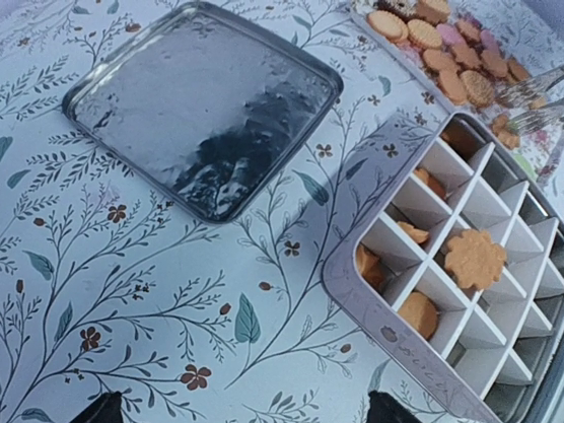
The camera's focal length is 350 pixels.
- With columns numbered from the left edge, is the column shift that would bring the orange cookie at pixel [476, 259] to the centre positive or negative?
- negative
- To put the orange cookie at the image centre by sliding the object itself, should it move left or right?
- left
